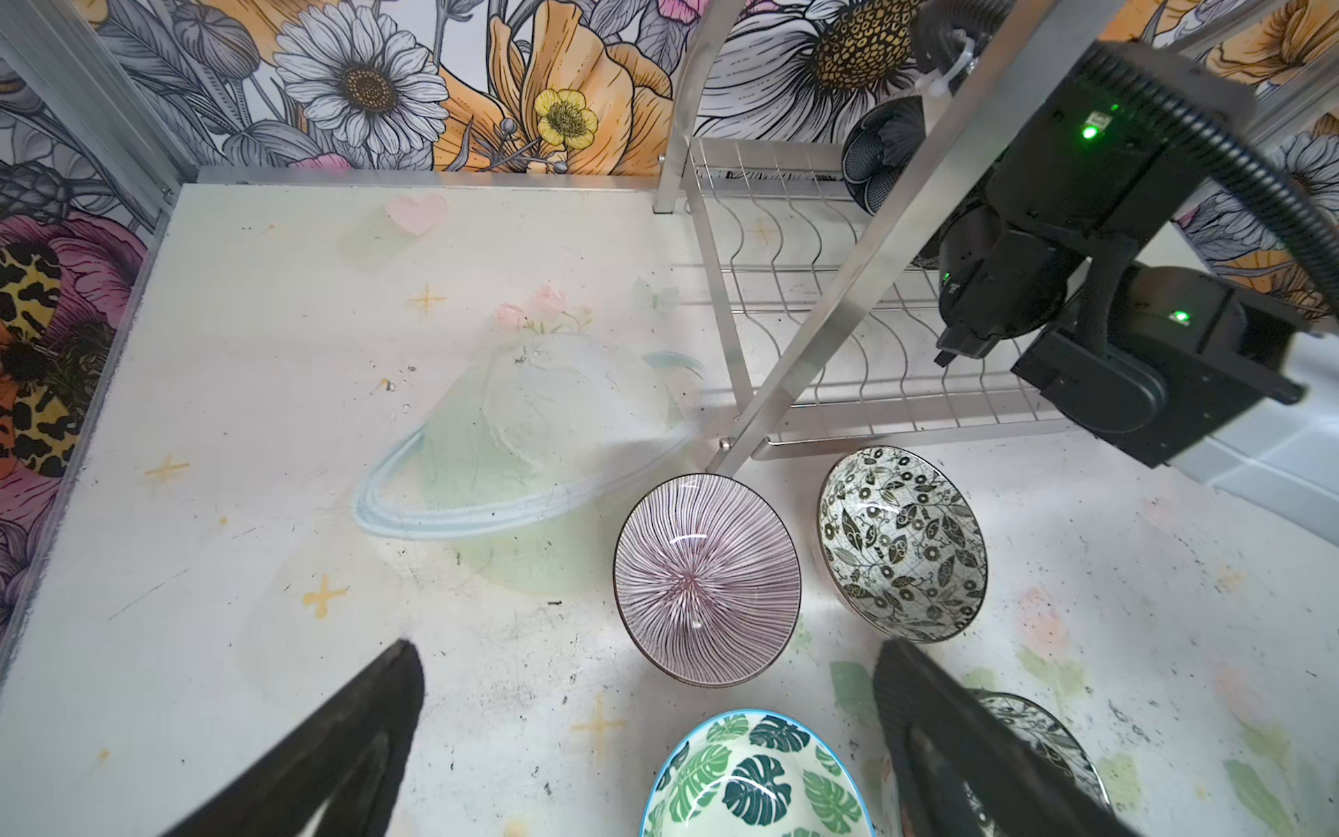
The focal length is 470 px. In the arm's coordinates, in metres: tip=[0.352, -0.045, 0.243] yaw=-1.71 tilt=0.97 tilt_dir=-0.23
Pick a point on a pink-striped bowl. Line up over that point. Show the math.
Pink-striped bowl: pixel (706, 576)
Going straight down, the gripper lands at: (599, 679)
Offset right in the picture ≈ 0.070 m
Offset up in the picture ≈ 0.057 m
Picture right, in the arm's axes = (cos(yaw), sin(yaw)) = (cos(-1.71), sin(-1.71)) = (-0.139, -0.990)
Picture up, in the arm's axes = (-sin(yaw), cos(yaw)) = (0.990, -0.139)
Move = offset right · picture right + offset up · picture up = 0.070 · (-0.139, -0.990) + 0.057 · (0.990, -0.139) = (0.047, -0.077) m
New position = tip + move = (0.352, -0.045) + (0.047, -0.077) = (0.399, -0.122) m
Distance to move = √(0.047² + (-0.077)²) = 0.090 m
Lined up to begin with (within 0.02 m)? 0.090 ≥ 0.02, so no
